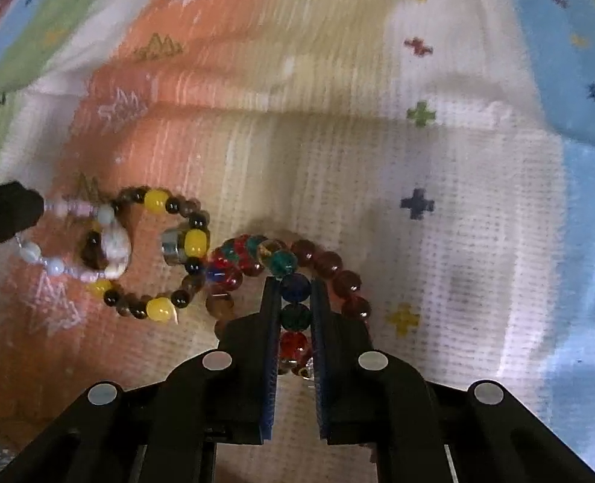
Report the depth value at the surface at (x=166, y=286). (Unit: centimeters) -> 17.9 cm
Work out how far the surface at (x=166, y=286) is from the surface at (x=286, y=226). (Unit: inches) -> 2.7 in
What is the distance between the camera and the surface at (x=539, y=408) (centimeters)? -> 13.8 cm
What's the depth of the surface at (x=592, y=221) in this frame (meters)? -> 0.156 m
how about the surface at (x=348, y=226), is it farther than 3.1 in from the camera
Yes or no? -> yes
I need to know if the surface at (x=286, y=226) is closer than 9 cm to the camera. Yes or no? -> no
